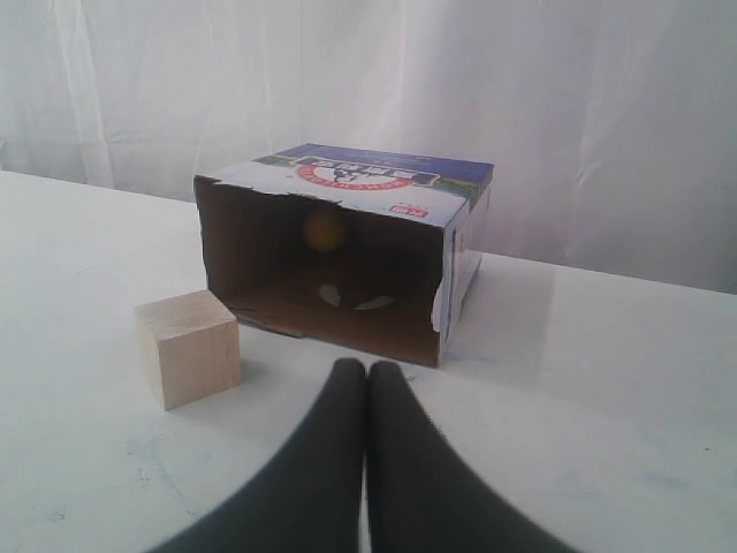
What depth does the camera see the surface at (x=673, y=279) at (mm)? 722
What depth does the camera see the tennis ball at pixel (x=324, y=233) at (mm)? 668
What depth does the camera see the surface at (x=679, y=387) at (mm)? 475
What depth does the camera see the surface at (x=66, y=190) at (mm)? 923
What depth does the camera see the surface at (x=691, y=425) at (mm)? 430
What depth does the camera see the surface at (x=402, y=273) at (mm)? 651
